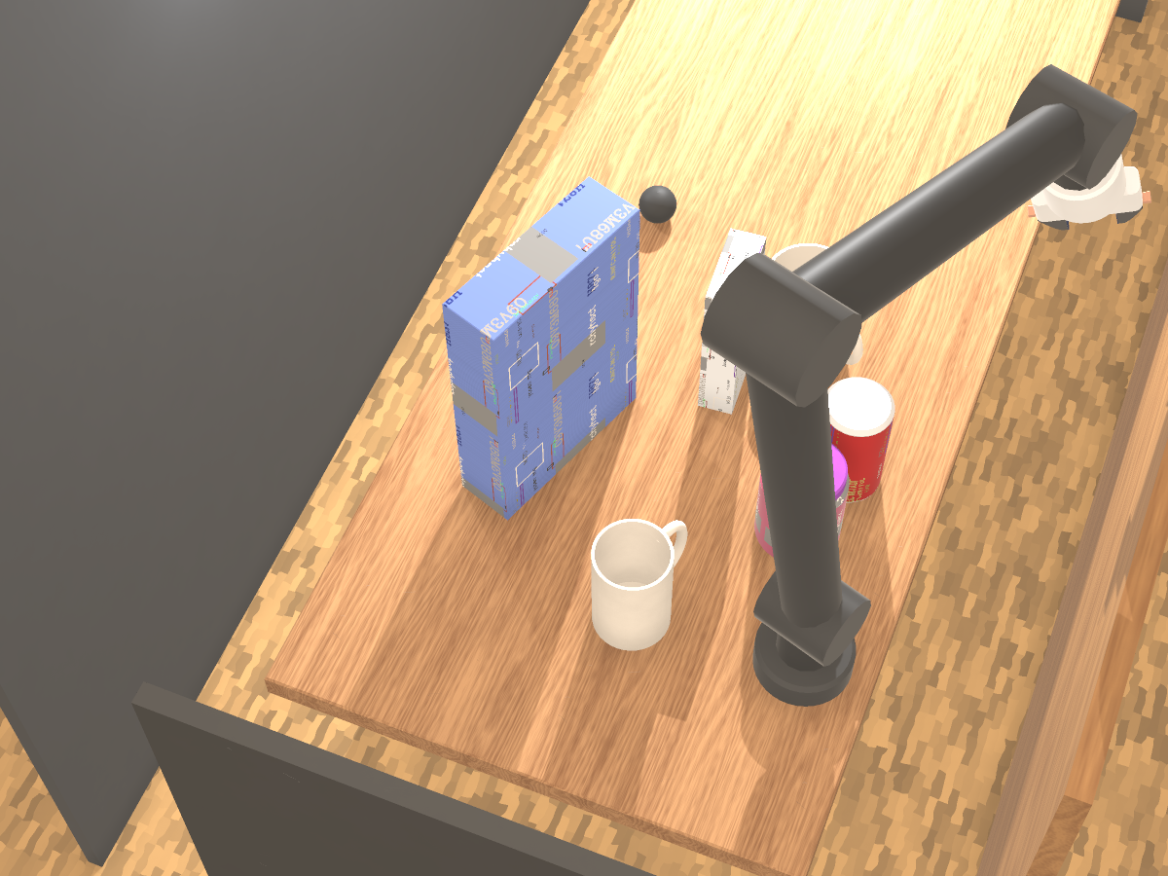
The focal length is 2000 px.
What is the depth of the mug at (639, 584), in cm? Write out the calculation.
Actual span ≈ 7.0 cm
Edges: (592, 582), (672, 586)
Apparent span = √((672 - 592)² + (586 - 582)²) = 80 px
Distance from the camera = focal length · actual span / apparent span = 2000 · 7.0 / 80 = 175.0 cm
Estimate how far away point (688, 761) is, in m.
1.765
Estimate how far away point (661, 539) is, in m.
1.774
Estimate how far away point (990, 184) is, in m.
1.415
